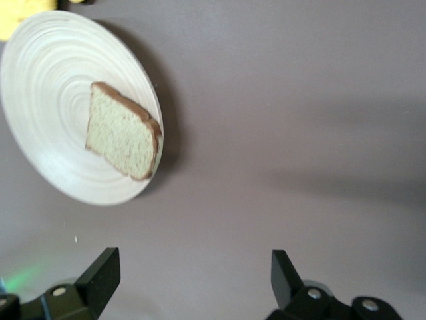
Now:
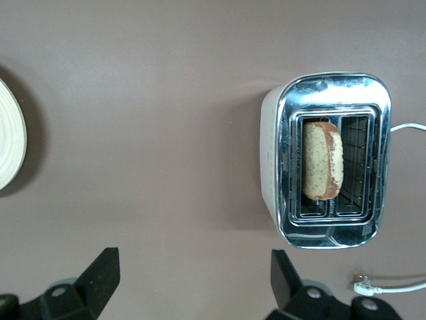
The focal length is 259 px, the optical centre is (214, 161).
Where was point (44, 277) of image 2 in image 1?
[169, 288]
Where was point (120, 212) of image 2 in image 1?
[271, 242]
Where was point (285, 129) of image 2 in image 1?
out of view
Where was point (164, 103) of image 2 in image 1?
[378, 99]
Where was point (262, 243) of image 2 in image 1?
out of view
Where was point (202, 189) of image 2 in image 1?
[410, 237]
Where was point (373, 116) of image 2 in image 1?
out of view
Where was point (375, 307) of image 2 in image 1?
on the gripper
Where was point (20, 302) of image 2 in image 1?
on the gripper
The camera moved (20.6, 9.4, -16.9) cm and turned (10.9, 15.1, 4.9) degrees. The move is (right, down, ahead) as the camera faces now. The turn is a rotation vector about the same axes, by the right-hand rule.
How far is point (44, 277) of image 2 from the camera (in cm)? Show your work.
In image 1: (169, 288)
Lens distortion: small
With the camera's turn undone = (169, 288) rotated by (-10.9, -15.1, -4.9) degrees = (98, 380)
Parallax in y = 380 - 277 = 103 px
Pixels from centre = 380 - 161 = 219 px
Depth = (focal length × move down - pixels from centre × move ahead) / parallax = (259 × 9.4 - 219 × (-16.9)) / 103 = (2434.6 - (-3701.1)) / 103 = 6135.7 / 103 = 59.6 cm
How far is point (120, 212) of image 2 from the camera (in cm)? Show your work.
In image 1: (271, 242)
Lens distortion: small
With the camera's turn undone = (271, 242) rotated by (-10.9, -15.1, -4.9) degrees = (213, 295)
Parallax in x = 213 - 120 = 93 px
Pixels from centre = 213 - 214 = -1 px
Depth = (focal length × move right - pixels from centre × move ahead) / parallax = (259 × 20.6 - (-1) × (-16.9)) / 93 = (5335.4 - 16.9) / 93 = 5318.5 / 93 = 57.2 cm
